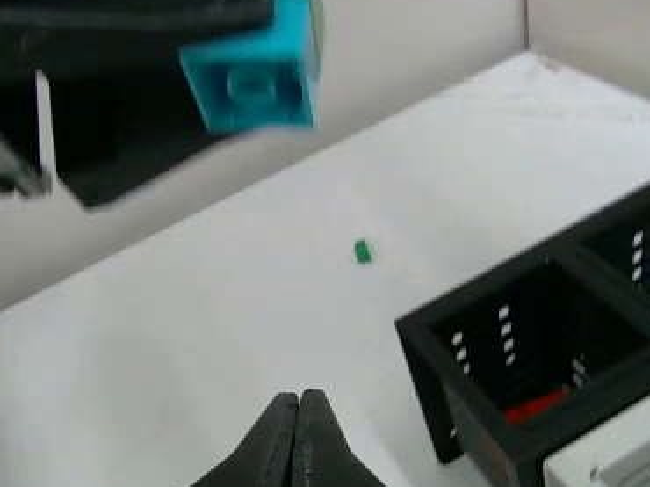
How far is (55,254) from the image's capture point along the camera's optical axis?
764mm

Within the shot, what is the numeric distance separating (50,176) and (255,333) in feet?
1.219

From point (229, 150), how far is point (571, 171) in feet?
1.196

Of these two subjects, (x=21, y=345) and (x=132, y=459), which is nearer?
(x=132, y=459)

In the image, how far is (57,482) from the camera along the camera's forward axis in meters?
0.512

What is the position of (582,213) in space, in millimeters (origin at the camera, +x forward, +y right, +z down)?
(581, 214, -24)

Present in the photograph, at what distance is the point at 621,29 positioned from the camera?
716 millimetres

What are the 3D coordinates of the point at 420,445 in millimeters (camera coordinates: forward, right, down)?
(445, 63, 133)

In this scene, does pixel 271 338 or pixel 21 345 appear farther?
pixel 21 345

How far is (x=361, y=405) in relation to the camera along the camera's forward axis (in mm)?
487

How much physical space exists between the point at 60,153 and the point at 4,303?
2.050 feet

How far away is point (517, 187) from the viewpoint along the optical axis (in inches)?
25.00

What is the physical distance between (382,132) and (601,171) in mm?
249

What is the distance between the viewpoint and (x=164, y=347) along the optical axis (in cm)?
60.0

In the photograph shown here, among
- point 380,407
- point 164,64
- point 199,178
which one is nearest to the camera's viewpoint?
point 164,64

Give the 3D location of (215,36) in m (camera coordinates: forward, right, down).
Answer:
(0.176, -0.027, -0.050)

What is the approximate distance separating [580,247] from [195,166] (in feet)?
1.677

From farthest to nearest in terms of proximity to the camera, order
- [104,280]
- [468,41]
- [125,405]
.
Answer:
[468,41]
[104,280]
[125,405]

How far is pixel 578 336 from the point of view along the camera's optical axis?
0.372 m

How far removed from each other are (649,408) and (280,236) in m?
0.448

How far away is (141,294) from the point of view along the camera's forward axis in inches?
26.46

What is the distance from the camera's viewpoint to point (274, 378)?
0.532m

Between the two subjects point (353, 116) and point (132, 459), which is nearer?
point (132, 459)
